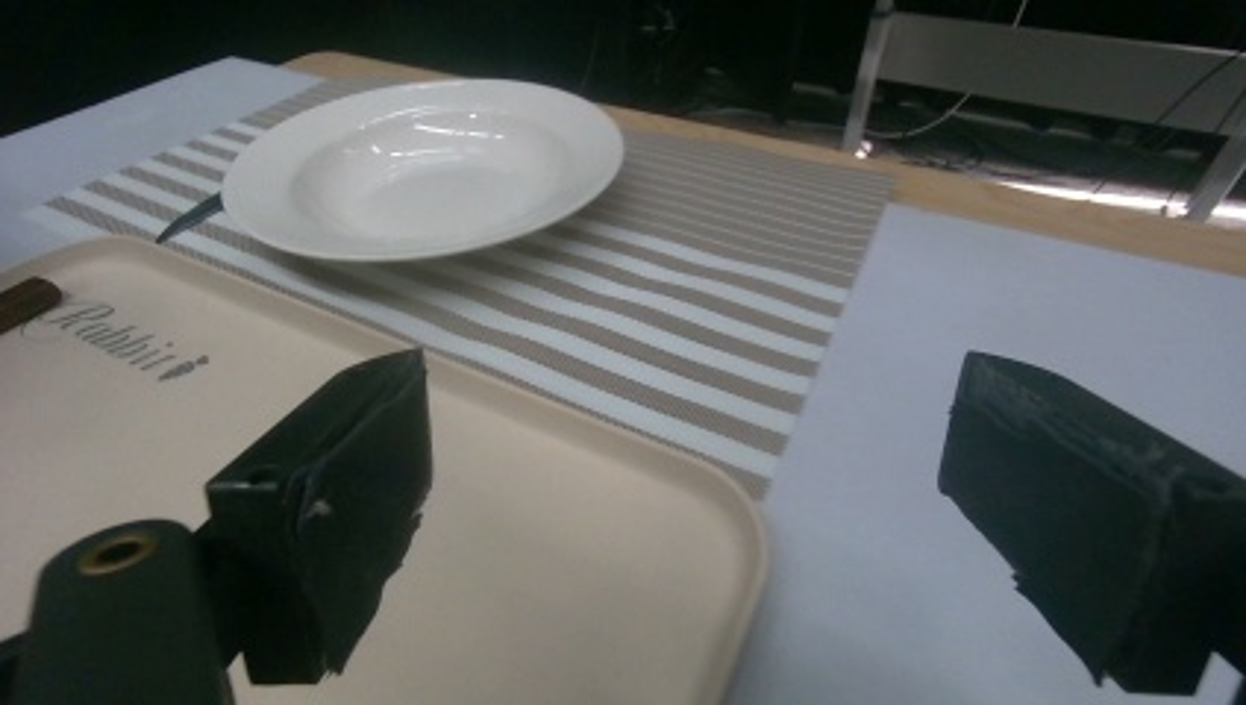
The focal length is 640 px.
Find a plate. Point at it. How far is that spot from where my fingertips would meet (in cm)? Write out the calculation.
Where the fingertips would meet: pixel (672, 389), depth ≈ 11.2 cm
Plate: pixel (421, 168), depth ≈ 39.7 cm
Ahead = object depth - fingertip depth = 39.7 - 11.2 = 28.5 cm
Right of the fingertips ≈ -13.4 cm
Down from the fingertips ≈ -12.1 cm
Total distance = √(ahead² + right² + down²) = √(28.5² + (-13.4)² + (-12.1)²) = 33.7 cm
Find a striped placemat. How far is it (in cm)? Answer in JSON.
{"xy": [656, 309], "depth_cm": 30.3}
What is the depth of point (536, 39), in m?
1.498
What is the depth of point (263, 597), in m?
0.063
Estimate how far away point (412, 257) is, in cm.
27.5
